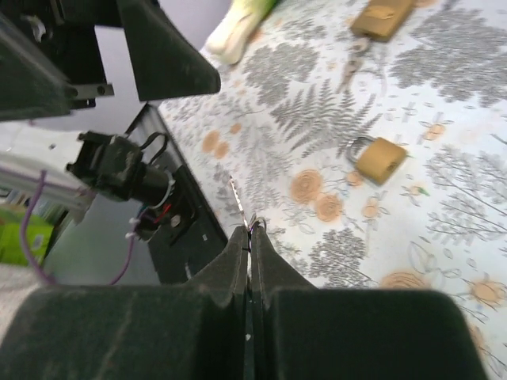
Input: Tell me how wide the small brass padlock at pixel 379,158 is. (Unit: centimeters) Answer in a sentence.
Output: The width across the small brass padlock at pixel 379,158 works out to 3.8 cm.
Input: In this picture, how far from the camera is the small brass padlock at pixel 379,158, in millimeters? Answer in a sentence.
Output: The estimated depth of the small brass padlock at pixel 379,158 from the camera is 277 mm.
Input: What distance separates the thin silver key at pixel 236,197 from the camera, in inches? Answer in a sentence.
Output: The camera sees the thin silver key at pixel 236,197 at a depth of 15.1 in.
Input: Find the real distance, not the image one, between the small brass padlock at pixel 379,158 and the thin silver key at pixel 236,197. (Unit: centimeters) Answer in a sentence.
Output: The small brass padlock at pixel 379,158 and the thin silver key at pixel 236,197 sit about 17.5 cm from each other.
